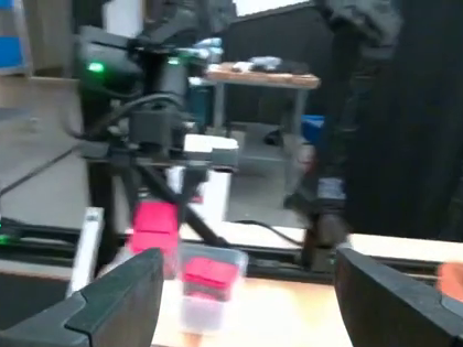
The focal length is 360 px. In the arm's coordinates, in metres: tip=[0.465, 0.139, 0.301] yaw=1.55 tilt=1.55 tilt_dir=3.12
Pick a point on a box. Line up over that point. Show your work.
Box: pixel (206, 310)
Where the gripper would land: below the image
Offset right in the image: about -0.025 m
Offset up in the image: about 0.280 m
Image right, in the arm's axes = (cos(yaw), sin(yaw)) = (cos(1.55), sin(1.55)) = (0.021, 1.000)
Image up, in the arm's axes = (-sin(yaw), cos(yaw)) = (-1.000, 0.021)
Move = offset right * image right + offset up * image up = -0.025 * (0.021, 1.000) + 0.280 * (-1.000, 0.021) = (-0.281, -0.019) m
Target = tip + move = (0.465, 0.139) + (-0.281, -0.019) = (0.184, 0.120) m
Distance to move = sqrt((-0.281)^2 + (-0.019)^2) = 0.282 m
Lined up before moving (within 0.02 m)? 0.282 >= 0.02, so no
